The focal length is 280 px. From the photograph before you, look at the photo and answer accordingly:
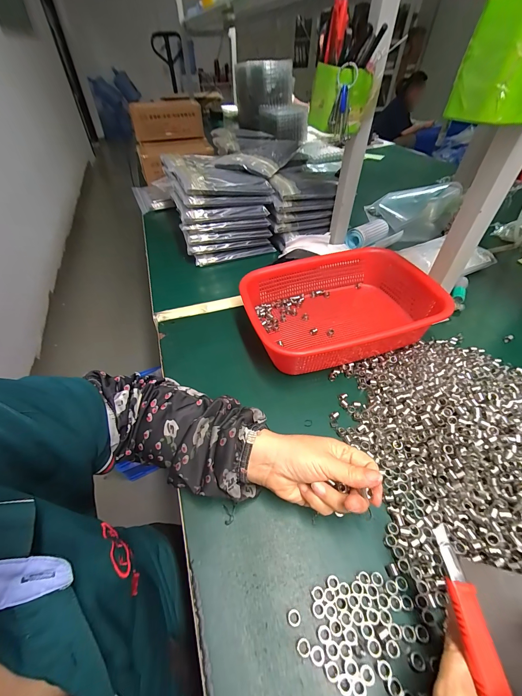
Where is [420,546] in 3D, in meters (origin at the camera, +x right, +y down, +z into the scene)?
(0.151, 0.189, 0.270)

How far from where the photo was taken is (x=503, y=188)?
0.351 metres

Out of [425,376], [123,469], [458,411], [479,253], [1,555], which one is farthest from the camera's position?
[123,469]

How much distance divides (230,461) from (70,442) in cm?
13.8

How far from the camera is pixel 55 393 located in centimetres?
24.5

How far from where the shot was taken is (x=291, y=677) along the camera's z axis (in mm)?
217

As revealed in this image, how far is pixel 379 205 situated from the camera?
80.0 centimetres

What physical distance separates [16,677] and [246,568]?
16.6cm

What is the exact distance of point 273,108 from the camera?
168.9 cm

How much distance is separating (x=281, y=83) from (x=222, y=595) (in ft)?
7.674

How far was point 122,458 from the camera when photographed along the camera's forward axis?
30.8 cm

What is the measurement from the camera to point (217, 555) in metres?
0.269

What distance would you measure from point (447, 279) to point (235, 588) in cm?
47.9

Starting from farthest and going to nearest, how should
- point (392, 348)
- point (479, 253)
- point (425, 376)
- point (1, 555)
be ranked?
point (479, 253)
point (392, 348)
point (425, 376)
point (1, 555)

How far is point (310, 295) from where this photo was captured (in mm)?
543

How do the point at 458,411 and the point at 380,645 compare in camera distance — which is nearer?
the point at 380,645

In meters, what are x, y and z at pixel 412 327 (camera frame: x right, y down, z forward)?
(0.200, -0.027, 0.382)

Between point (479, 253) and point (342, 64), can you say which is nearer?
point (342, 64)

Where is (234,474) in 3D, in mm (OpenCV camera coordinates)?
(-26, 124, 277)

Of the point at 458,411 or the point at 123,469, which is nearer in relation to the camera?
the point at 458,411

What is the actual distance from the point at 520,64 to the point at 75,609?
1.696ft

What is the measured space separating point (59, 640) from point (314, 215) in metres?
0.734

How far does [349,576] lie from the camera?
10.16 inches
